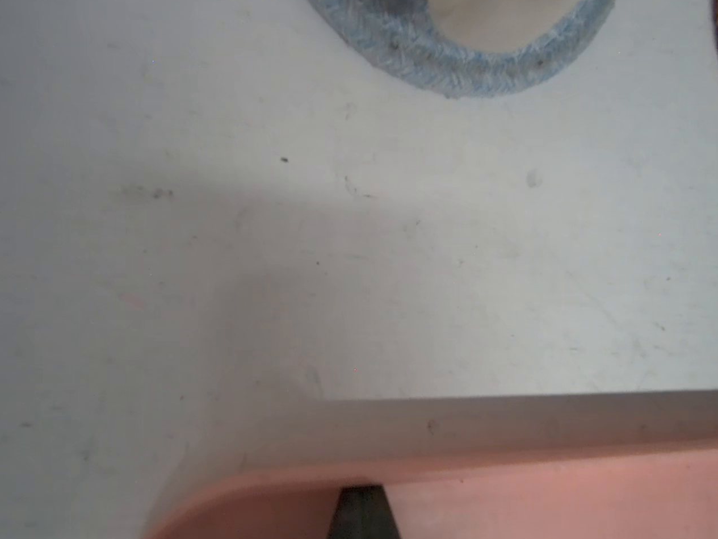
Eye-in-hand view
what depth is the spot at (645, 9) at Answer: approximately 12.6 centimetres
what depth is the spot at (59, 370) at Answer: approximately 8.5 centimetres
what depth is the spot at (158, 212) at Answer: approximately 9.1 centimetres
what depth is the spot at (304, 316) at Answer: approximately 9.7 centimetres
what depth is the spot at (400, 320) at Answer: approximately 10.2 centimetres
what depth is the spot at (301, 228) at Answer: approximately 9.8 centimetres
